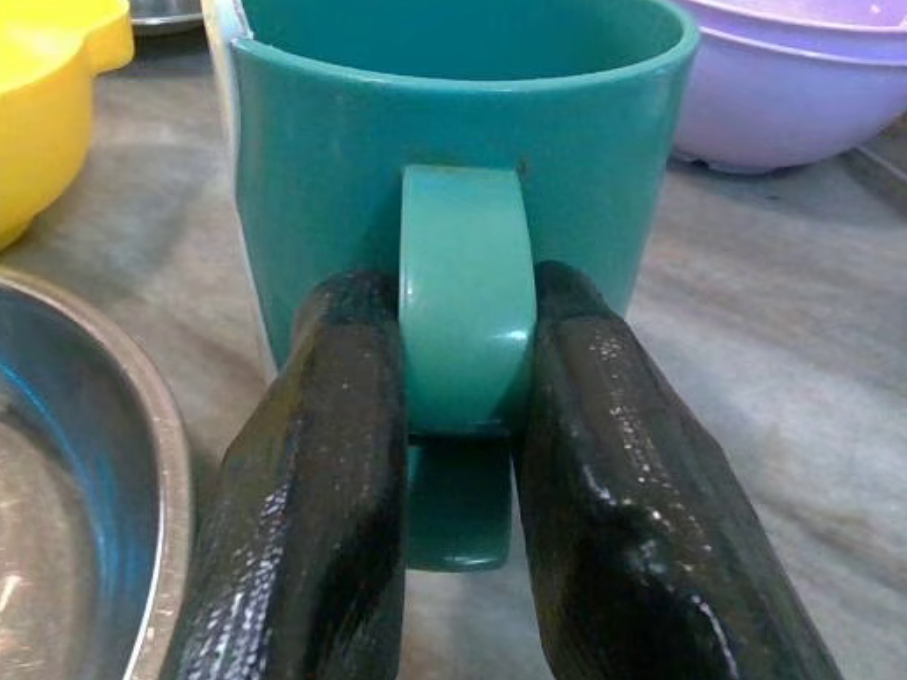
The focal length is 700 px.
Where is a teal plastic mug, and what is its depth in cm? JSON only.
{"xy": [449, 125], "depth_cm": 9.5}
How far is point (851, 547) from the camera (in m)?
0.157
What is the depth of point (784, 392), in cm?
19.6
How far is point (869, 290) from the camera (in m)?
0.241
